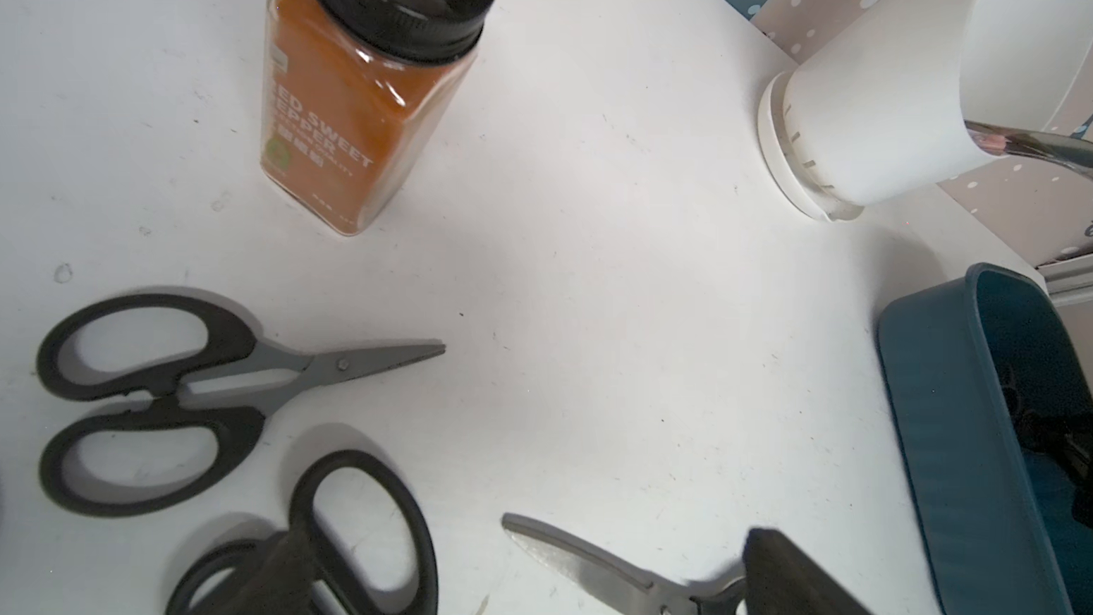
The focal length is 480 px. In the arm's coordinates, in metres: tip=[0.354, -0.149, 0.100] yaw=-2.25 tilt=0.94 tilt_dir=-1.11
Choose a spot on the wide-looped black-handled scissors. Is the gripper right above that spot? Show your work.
Wide-looped black-handled scissors: at (233, 414)
Going straight down, the gripper lands at: (409, 516)
Offset right in the image ≈ -0.057 m
Offset up in the image ≈ 0.030 m
Image right, in the arm's axes = (cos(yaw), sin(yaw)) = (cos(-2.25), sin(-2.25)) = (-0.628, -0.778)
Image up, in the arm's axes = (-sin(yaw), cos(yaw)) = (0.778, -0.628)
Move = offset right × image right + offset up × image up = -0.057 × (-0.628, -0.778) + 0.030 × (0.778, -0.628) = (0.059, 0.026) m
New position = tip + move = (0.354, -0.149) + (0.059, 0.026) = (0.413, -0.123) m
Length of the move = √(0.059² + 0.026²) = 0.064 m
Lined up (within 0.02 m)? 0.064 ≥ 0.02, so no
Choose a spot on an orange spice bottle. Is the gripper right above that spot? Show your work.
Orange spice bottle: at (379, 8)
Going straight down, the gripper lands at: (409, 516)
Offset right in the image ≈ -0.043 m
Offset up in the image ≈ 0.099 m
Image right, in the arm's axes = (cos(yaw), sin(yaw)) = (cos(-2.25), sin(-2.25)) = (-0.628, -0.778)
Image up, in the arm's axes = (-sin(yaw), cos(yaw)) = (0.778, -0.628)
Move = offset right × image right + offset up × image up = -0.043 × (-0.628, -0.778) + 0.099 × (0.778, -0.628) = (0.104, -0.029) m
New position = tip + move = (0.354, -0.149) + (0.104, -0.029) = (0.458, -0.178) m
Length of the move = √(0.104² + (-0.029)²) = 0.108 m
Lined up (within 0.02 m)? 0.108 ≥ 0.02, so no
